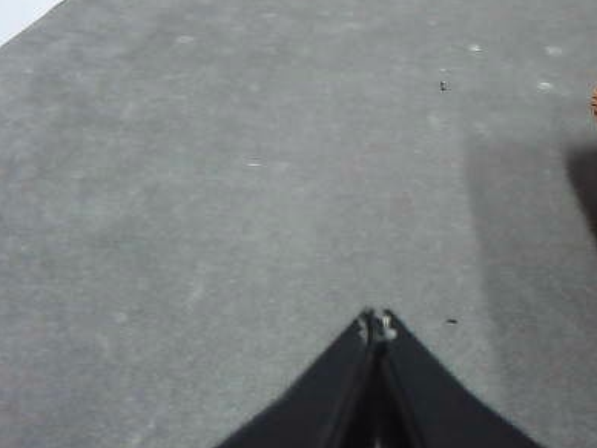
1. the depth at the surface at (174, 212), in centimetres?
Around 37.0 cm.
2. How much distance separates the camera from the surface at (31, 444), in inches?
Approximately 10.1 in.
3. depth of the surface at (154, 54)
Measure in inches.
21.4 in, roughly.
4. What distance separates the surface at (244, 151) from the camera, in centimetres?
About 42.2 cm from the camera.
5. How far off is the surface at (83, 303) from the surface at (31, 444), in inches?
I get 2.8 in.
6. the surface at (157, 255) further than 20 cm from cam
yes
